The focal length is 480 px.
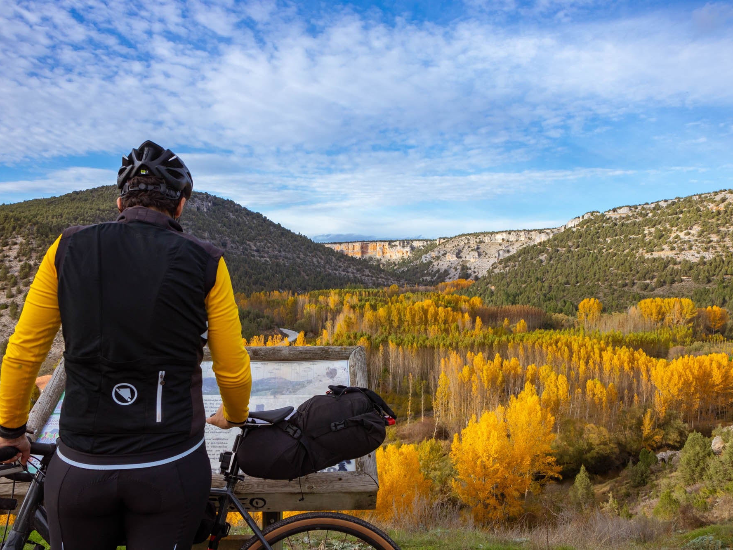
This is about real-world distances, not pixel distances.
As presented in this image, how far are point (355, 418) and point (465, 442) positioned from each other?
1216 inches

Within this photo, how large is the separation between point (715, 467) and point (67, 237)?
3639 centimetres

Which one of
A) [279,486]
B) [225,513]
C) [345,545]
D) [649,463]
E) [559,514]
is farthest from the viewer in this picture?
[649,463]

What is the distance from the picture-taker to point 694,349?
229 feet

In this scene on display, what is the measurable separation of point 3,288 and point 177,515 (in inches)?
2673

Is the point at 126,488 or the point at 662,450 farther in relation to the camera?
the point at 662,450

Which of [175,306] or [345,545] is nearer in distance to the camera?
[175,306]

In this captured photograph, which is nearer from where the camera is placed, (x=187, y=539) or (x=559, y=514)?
(x=187, y=539)

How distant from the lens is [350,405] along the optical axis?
9.73 feet

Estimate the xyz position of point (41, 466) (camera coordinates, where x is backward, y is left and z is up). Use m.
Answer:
(-2.78, 1.84, -1.09)

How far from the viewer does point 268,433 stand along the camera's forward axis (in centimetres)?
287

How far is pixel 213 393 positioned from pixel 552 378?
150 ft

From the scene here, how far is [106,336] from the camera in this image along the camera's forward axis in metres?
2.01

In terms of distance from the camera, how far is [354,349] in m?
4.64

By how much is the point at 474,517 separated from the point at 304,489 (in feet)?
98.1

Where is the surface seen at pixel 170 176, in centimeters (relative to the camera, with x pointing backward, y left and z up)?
(-236, 95, 48)

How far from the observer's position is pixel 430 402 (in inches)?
2039

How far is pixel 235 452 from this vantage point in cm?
288

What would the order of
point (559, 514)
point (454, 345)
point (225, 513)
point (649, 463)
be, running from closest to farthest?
point (225, 513)
point (559, 514)
point (649, 463)
point (454, 345)

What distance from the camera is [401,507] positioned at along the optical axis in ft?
74.8

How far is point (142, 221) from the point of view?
2132mm

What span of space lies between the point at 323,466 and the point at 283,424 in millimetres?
359

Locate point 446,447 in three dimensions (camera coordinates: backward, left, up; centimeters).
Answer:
(-4011, -682, -1458)
